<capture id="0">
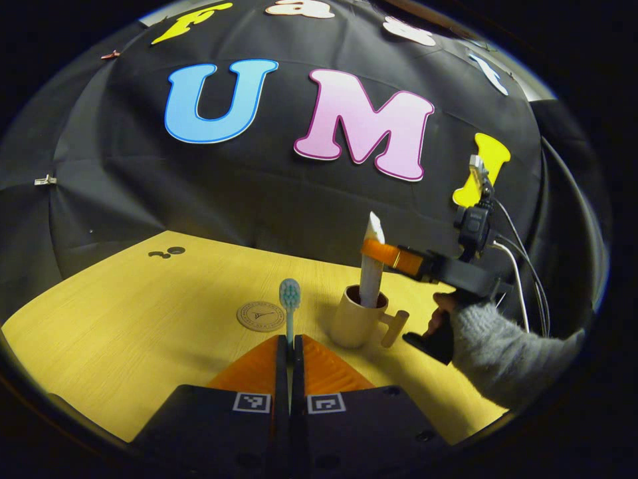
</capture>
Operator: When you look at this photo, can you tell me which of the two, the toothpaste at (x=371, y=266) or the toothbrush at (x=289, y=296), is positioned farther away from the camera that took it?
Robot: The toothpaste.
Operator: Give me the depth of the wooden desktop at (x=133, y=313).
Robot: About 24.4 cm.
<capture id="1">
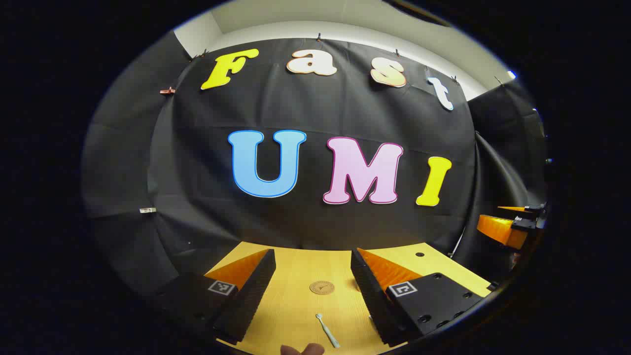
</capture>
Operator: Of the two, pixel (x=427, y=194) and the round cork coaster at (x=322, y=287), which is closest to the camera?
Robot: The round cork coaster at (x=322, y=287).
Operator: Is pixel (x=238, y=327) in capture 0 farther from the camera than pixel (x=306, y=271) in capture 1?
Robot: No.
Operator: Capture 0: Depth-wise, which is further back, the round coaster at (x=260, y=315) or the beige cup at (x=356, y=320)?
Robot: The round coaster.
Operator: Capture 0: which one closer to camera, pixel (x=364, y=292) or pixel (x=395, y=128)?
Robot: Pixel (x=364, y=292).
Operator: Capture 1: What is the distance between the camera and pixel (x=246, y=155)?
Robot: About 60.0 cm.
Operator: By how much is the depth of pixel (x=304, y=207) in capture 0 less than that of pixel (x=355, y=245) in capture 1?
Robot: 17.2 cm.
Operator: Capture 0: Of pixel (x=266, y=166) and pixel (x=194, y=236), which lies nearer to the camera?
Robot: Pixel (x=266, y=166).
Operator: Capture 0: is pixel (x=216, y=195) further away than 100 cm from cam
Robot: No.
